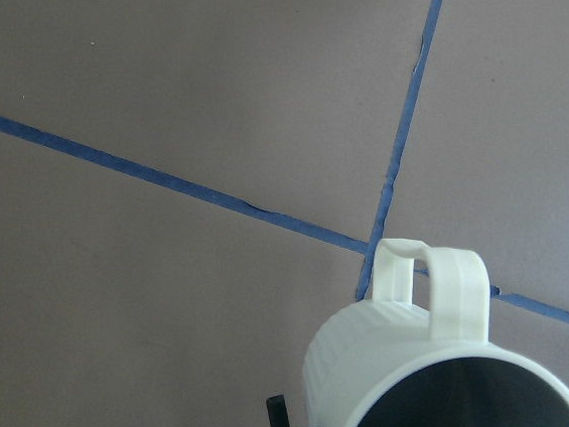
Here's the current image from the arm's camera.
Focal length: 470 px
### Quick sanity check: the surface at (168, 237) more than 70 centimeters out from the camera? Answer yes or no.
no

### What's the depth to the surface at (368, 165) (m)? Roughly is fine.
0.39 meters

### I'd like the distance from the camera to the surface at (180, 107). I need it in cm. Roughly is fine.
35 centimeters

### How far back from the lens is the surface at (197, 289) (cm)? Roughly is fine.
35 centimeters

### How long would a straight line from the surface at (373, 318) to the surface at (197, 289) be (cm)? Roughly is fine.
19 centimeters

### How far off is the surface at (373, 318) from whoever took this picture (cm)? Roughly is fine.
19 centimeters

